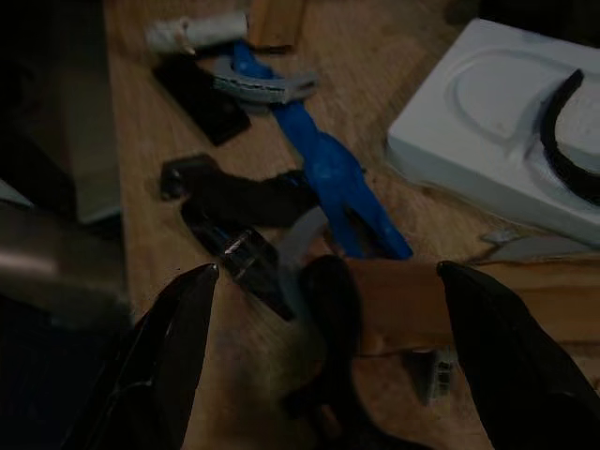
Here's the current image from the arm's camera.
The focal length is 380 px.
Q1. What depth does the camera see the surface at x=420, y=154 at? Give it in cm. Round it. Format: JSON
A1. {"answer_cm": 17}

Q2. What is the direct line distance between the surface at x=527, y=42 and the surface at x=238, y=365? Give it in cm. Round it. Format: JSON
A2. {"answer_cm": 21}

Q3. I wonder if the surface at x=174, y=331 is further away from the camera than the surface at x=329, y=34. Format: JSON
A3. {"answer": false}

Q4. Taking the surface at x=238, y=365 as the reference, how far behind it is the surface at x=527, y=42 in depth? Give it in cm. Round it. Format: JSON
A4. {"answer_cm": 4}

Q5. What's the difference between how far the surface at x=159, y=97 is and how far the surface at x=278, y=195 is from the camera? Give it in cm. Round it. Format: JSON
A5. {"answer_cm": 6}

